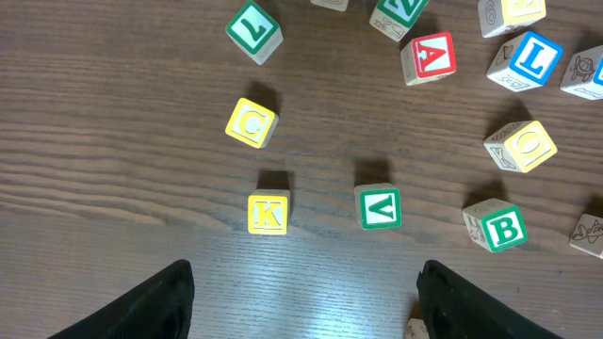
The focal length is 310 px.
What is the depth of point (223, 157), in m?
0.263
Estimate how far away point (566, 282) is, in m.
0.265
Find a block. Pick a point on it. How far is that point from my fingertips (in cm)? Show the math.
Where the fingertips would meet: at (300, 278), depth ~ 9.5 cm
Block: at (529, 56), depth ~ 22.0 cm
Ahead = object depth - fingertip depth = 22.0 - 9.5 = 12.5 cm
Right of the fingertips ~ 16.4 cm
Down from the fingertips ~ -11.6 cm
Total distance = sqrt(ahead**2 + right**2 + down**2) = sqrt(12.5**2 + 16.4**2 + (-11.6)**2) = 23.7 cm
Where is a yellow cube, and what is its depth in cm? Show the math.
Location: (252, 123)
Edges: (232, 114), (271, 134)
Apparent size = sqrt((271 - 232)**2 + (134 - 114)**2) = 44 px
True size ~ 3.3 cm
Depth = focal length * true size / apparent size = 310 * 3.3 / 44 = 23.2 cm
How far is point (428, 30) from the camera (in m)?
0.249
